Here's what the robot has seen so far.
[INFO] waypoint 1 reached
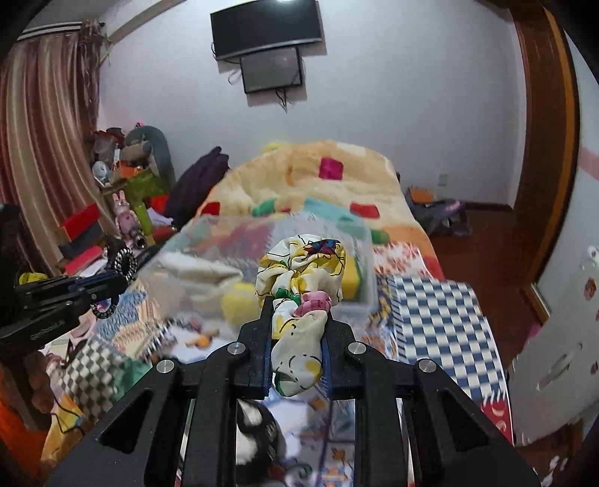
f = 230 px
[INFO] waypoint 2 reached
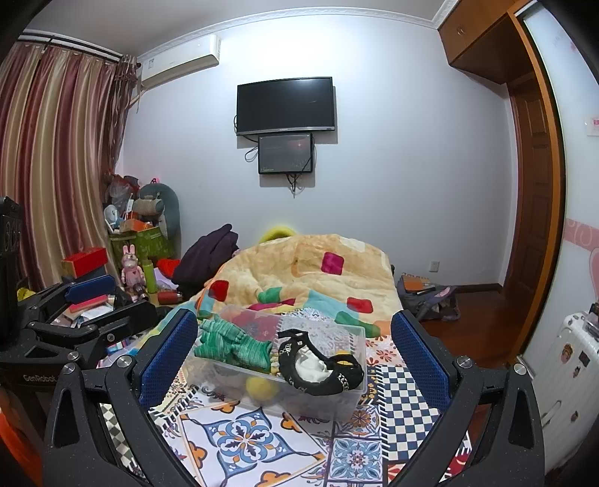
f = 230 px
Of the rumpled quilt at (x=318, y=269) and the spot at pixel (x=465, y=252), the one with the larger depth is the spot at pixel (x=465, y=252).
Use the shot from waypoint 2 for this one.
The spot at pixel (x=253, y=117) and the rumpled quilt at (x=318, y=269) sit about 128.1 centimeters from each other.
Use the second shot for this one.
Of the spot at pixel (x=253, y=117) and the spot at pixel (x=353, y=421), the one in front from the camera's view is the spot at pixel (x=353, y=421).
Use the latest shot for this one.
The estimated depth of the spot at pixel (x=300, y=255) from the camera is 93.0 centimeters.
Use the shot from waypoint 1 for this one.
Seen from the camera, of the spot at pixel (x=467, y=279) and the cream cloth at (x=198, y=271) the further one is the spot at pixel (x=467, y=279).
